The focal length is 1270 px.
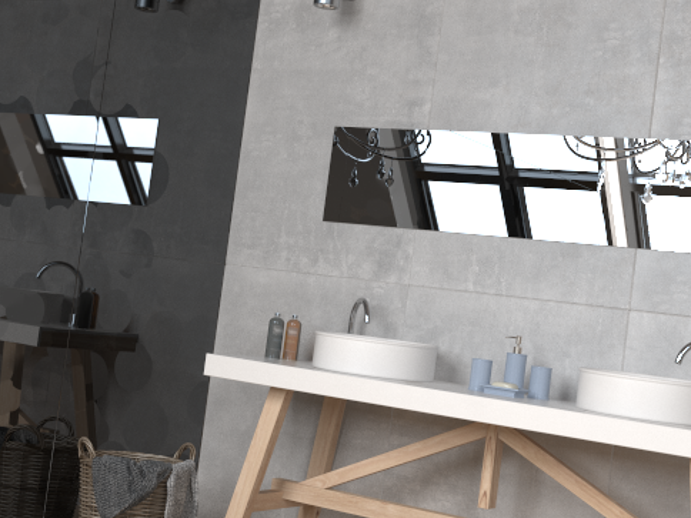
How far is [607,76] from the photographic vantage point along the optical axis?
14.5 ft

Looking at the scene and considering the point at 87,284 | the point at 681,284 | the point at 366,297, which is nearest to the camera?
the point at 681,284

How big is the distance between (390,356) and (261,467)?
61cm

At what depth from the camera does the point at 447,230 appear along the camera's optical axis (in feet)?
15.3

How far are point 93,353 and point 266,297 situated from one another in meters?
0.79

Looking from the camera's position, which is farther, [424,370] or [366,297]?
[366,297]

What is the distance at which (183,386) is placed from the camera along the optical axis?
506cm

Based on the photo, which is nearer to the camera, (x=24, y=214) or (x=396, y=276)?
(x=24, y=214)

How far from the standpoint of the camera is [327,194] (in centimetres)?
497

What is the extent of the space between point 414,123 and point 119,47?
113 centimetres

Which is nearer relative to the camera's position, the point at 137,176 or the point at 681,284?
the point at 681,284

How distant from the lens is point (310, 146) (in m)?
5.05

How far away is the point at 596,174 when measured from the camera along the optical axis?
440cm

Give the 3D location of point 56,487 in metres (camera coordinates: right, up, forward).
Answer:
(-1.02, -0.81, 4.50)

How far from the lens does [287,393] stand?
4.44m

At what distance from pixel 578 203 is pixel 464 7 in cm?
90

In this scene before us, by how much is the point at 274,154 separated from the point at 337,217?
1.36 ft

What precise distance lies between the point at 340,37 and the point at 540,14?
86 centimetres

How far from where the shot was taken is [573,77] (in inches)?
177

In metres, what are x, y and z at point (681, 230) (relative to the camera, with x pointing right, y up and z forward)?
(1.13, 0.10, 4.22)

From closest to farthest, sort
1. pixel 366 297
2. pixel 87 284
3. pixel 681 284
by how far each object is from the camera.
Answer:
pixel 681 284, pixel 87 284, pixel 366 297

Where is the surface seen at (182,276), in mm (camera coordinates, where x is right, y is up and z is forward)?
(-640, -67, 4986)

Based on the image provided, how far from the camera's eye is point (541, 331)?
445 cm
